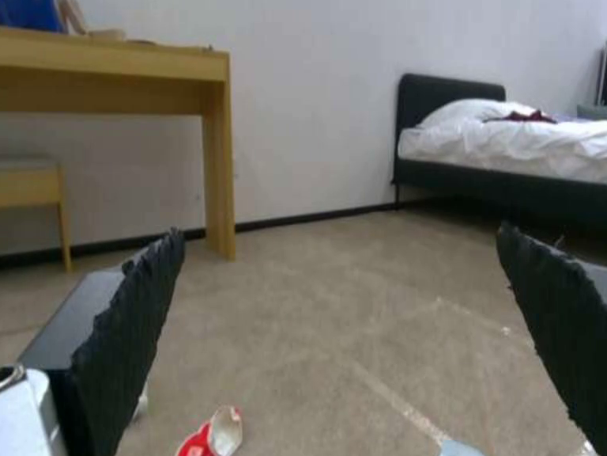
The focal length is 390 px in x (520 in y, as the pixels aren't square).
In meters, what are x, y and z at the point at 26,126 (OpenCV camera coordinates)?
(-1.337, -0.368, 1.905)

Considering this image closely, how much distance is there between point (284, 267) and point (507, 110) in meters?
2.05

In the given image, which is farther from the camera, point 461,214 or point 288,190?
point 461,214

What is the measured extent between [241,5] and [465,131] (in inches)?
63.42

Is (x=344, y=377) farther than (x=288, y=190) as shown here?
No

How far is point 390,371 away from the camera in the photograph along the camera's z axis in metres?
1.14

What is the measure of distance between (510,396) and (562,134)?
1613mm

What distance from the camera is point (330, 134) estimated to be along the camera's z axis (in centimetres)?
282.5

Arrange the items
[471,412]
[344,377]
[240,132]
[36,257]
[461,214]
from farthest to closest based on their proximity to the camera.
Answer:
[461,214]
[240,132]
[36,257]
[344,377]
[471,412]

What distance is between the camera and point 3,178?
66.05 inches

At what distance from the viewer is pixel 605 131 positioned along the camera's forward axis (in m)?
2.00

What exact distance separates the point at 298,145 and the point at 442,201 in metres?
1.62

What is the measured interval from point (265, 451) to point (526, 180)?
211.9cm

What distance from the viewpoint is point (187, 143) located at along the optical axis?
7.647 feet

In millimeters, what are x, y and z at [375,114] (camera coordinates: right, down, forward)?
(565, -663, 3022)

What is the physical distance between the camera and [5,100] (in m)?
1.79

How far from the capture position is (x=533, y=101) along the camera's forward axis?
13.632 ft

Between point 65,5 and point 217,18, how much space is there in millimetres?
852

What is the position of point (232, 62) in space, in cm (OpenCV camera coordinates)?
(-42.5, -75.2, 238.7)

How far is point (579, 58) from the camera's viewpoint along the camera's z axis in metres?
4.57

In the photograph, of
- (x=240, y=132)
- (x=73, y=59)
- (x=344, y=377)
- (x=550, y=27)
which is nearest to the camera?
(x=344, y=377)

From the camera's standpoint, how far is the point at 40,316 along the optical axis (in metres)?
1.44
